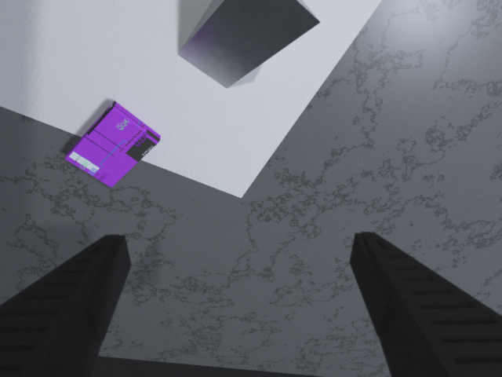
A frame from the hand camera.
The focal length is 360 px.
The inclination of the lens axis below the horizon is 50 degrees.
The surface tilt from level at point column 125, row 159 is 0 degrees.
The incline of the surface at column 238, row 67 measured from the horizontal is 39 degrees.
